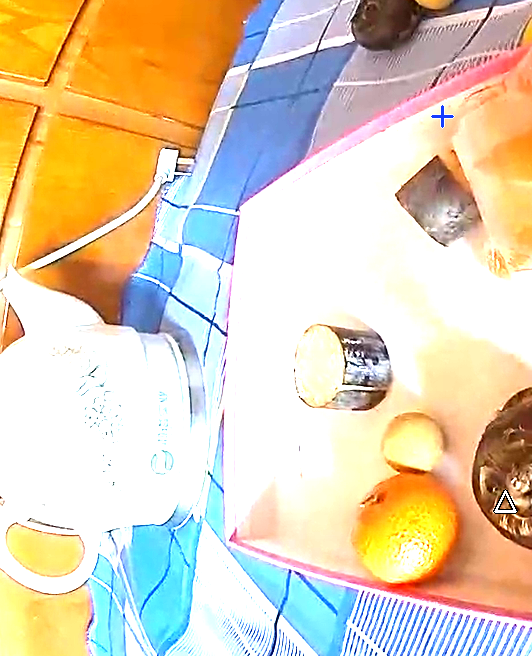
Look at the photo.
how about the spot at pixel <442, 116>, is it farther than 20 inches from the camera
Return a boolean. False
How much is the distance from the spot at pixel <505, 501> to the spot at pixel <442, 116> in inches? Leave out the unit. 6
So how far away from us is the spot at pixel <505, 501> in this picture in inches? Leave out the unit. 6
